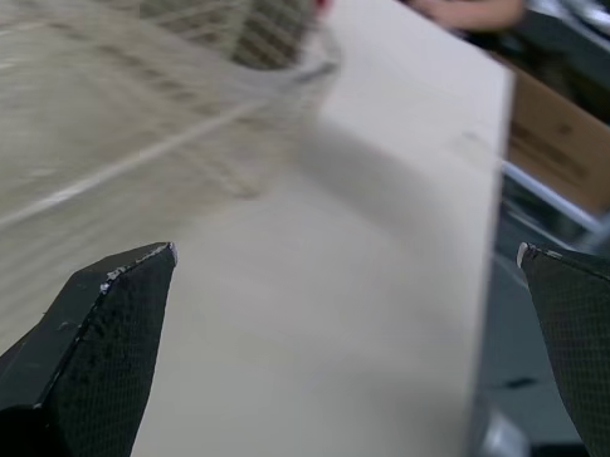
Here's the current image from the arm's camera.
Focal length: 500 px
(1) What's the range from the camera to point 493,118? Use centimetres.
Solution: Depth: 55.4 cm.
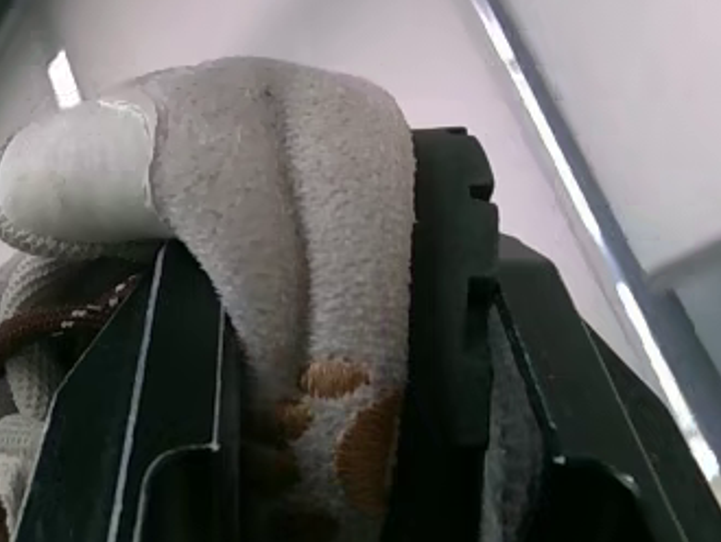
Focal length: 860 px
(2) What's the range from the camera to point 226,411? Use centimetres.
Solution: Depth: 6.3 cm.
